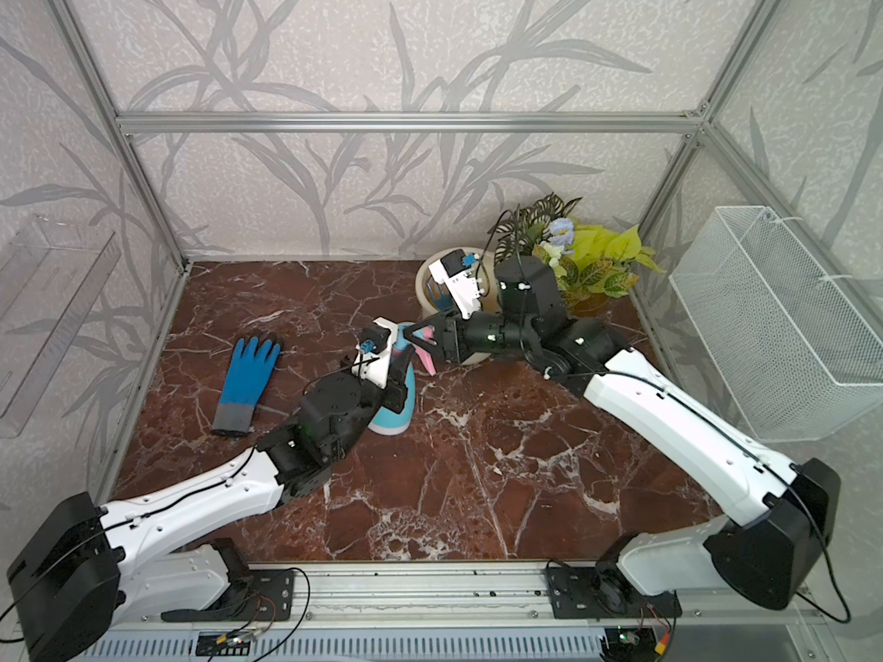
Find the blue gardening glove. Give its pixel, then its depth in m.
(251, 366), 1.009 m
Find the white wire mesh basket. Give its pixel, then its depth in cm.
(800, 369), 62.2 cm
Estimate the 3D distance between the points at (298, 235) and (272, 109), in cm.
33.9
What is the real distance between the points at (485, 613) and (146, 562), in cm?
54.1
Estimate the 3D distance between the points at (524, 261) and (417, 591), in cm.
56.7
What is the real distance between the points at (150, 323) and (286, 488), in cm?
76.9
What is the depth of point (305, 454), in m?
0.586
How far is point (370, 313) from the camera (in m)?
1.133
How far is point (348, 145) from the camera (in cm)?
103.0
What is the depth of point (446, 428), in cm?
94.0
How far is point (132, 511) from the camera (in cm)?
45.2
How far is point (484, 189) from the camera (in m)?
1.123
